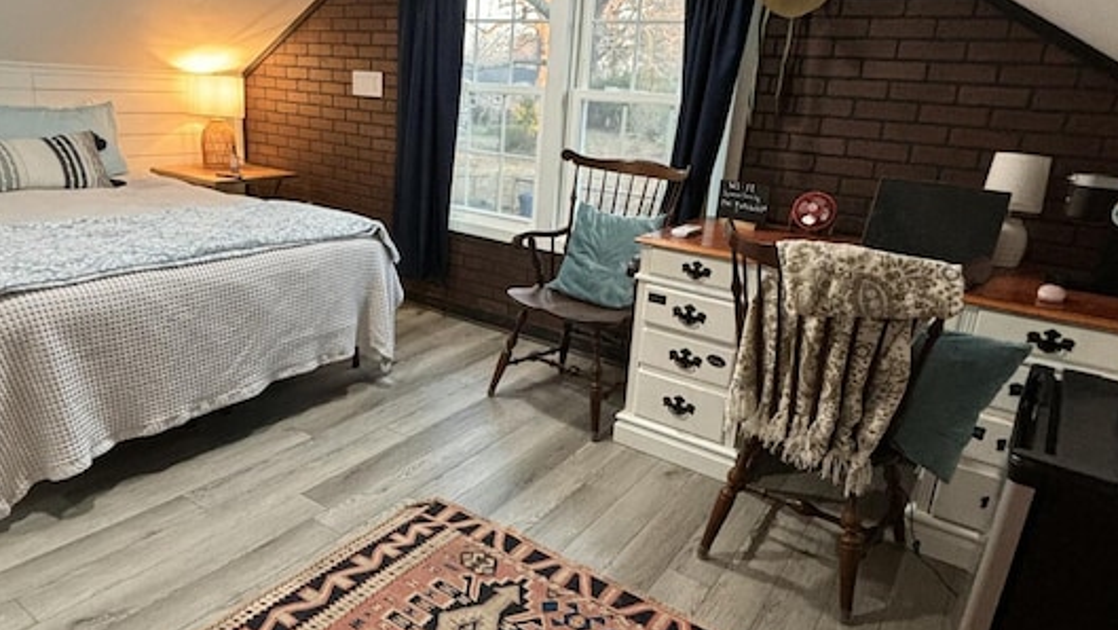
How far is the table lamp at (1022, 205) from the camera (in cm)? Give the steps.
Endpoints: (1022, 152), (999, 269)
True span ≈ 36.9 cm
Span in pixels = sqrt((1022 - 999)^2 + (269 - 152)^2) = 119 px
Focal length ≈ 750 px
Depth = focal length * true span / span in pixels = 750 * 36.9 / 119 = 232.6 cm
